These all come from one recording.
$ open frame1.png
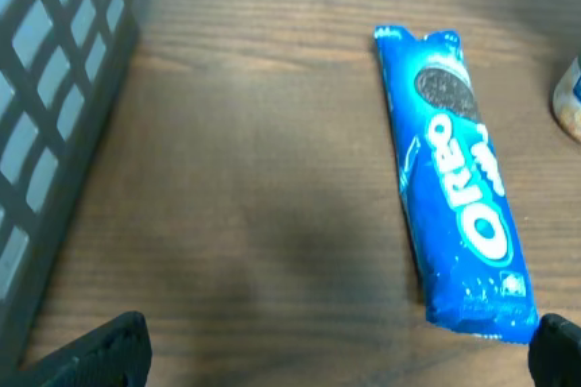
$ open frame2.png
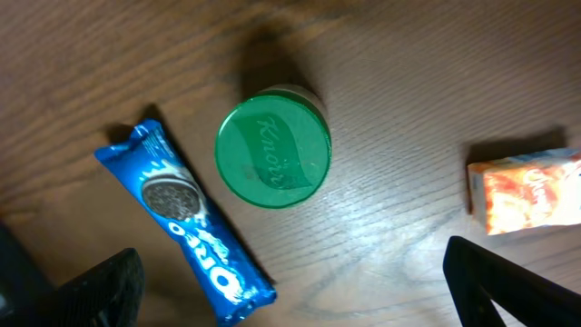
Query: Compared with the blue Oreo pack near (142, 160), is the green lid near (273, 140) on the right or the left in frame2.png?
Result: right
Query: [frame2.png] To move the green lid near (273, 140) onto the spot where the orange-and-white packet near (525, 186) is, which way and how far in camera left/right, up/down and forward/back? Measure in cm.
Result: right 17.9; down 2.9; forward 5.1
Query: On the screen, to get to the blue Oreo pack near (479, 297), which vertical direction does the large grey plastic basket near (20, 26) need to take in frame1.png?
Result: down
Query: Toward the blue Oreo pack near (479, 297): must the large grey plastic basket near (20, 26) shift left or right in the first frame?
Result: right
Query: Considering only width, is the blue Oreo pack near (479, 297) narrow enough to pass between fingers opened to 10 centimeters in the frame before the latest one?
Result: yep
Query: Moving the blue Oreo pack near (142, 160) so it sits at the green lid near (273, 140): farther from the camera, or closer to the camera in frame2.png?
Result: closer
